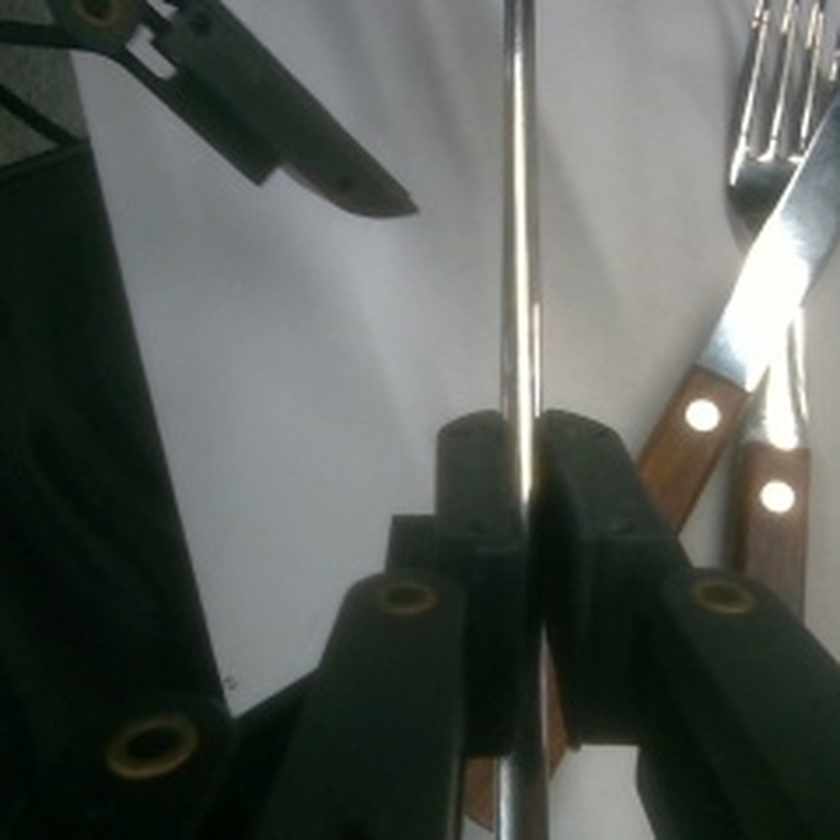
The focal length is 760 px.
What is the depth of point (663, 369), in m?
0.163
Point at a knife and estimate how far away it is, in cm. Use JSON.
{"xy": [796, 236], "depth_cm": 15.6}
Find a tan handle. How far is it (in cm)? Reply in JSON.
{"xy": [687, 442], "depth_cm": 14.8}
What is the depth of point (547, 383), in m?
0.166
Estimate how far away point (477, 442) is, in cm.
9.4
